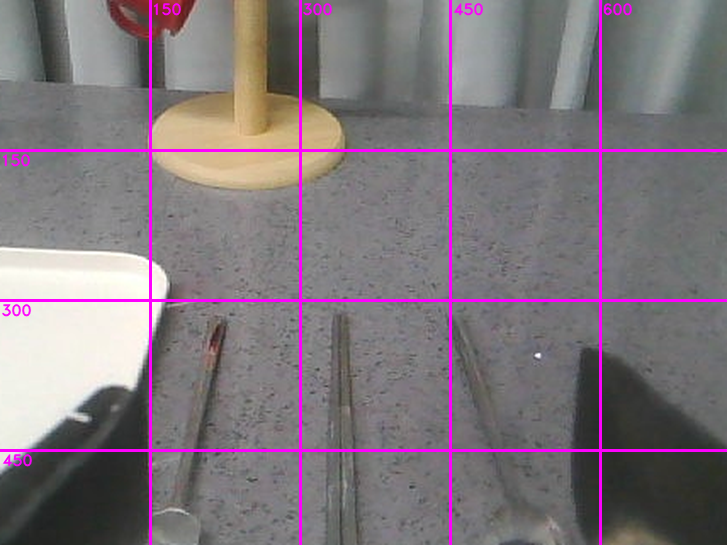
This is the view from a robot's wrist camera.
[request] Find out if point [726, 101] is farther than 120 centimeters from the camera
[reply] no
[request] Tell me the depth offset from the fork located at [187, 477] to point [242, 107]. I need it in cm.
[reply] 24.2
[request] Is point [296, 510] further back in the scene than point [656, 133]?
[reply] no
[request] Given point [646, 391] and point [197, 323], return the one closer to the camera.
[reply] point [646, 391]
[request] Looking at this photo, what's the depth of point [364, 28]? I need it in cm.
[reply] 68.6
